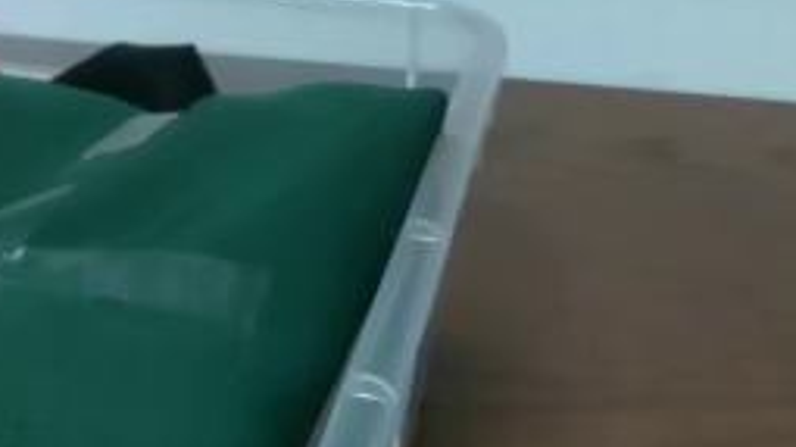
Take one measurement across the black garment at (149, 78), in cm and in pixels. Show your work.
Real size ≈ 4.8 cm
Opposite edges: (64, 74), (213, 82)
Size in the image = sqrt((213 - 64)^2 + (82 - 74)^2) = 149 px
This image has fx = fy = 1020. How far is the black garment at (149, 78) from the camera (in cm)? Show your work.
Distance = focal length * real size / size in the image = 1020 * 4.8 / 149 = 32.9 cm
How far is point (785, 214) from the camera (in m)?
0.509
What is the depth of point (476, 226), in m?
0.470
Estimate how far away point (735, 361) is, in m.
0.401
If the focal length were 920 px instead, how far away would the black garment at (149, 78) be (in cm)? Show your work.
Distance = focal length * real size / size in the image = 920 * 4.8 / 149 = 29.6 cm
